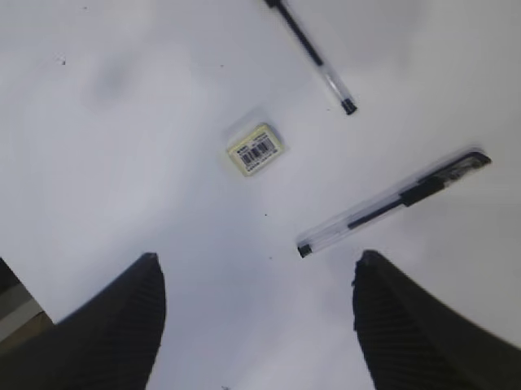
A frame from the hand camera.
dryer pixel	No dryer in view
